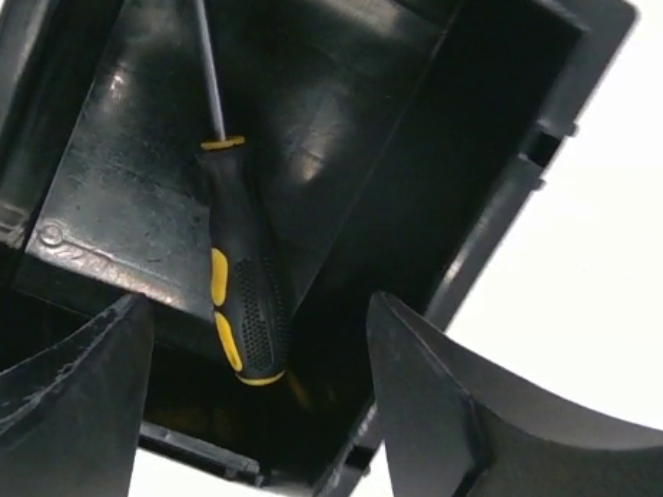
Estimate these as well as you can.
How far does the hand have to reach forward to get level with the bin at (519,98)?
~3.8 cm
By how much should the gripper move forward to bring its tips level with the screwdriver at (239,271)?
~3.5 cm
Do you need to move left to be aligned with the bin at (519,98)? Answer yes or no.
No
side-to-side offset of the screwdriver at (239,271) from fingertips
0.8 cm to the left
